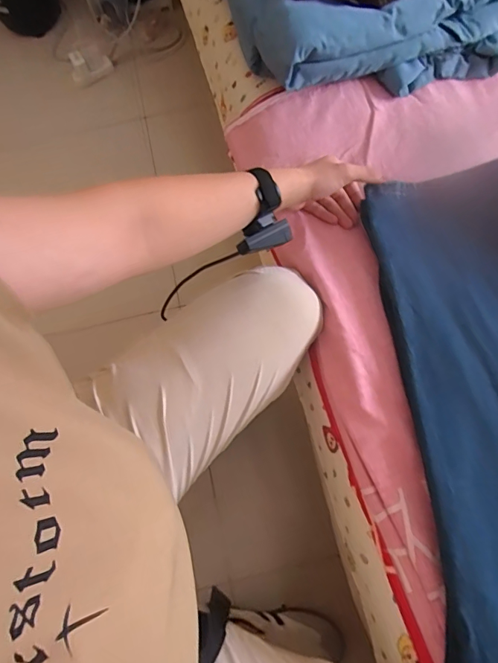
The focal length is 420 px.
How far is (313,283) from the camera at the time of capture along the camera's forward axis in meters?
0.58

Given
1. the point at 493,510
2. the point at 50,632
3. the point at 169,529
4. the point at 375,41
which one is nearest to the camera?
the point at 50,632

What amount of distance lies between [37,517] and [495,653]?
446 millimetres

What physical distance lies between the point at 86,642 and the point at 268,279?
0.39 m

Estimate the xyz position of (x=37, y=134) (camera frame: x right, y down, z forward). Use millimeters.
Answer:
(-635, -599, 1172)

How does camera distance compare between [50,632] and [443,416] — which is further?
[443,416]

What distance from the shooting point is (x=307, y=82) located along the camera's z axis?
2.035ft

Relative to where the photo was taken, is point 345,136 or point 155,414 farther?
point 345,136

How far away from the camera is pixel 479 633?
0.46 m

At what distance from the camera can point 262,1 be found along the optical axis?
1.952ft

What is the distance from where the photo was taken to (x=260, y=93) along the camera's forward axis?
26.19 inches

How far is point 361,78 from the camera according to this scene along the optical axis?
0.64 m

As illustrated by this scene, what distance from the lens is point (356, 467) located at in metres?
0.54

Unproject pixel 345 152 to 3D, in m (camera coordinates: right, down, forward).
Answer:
(0.148, -0.282, 0.634)

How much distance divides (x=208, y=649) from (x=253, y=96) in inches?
30.24

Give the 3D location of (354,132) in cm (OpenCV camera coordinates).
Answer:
(16.4, -31.5, 63.5)

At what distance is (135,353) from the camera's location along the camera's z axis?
56.1cm

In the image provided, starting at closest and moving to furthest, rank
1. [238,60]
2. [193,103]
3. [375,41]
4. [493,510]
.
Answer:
1. [493,510]
2. [375,41]
3. [238,60]
4. [193,103]

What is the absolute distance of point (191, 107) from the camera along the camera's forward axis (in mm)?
1220

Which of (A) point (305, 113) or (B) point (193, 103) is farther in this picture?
(B) point (193, 103)

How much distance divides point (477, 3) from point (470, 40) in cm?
5.3

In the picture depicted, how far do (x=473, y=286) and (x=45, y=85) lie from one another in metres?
1.26

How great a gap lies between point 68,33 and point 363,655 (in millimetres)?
1665
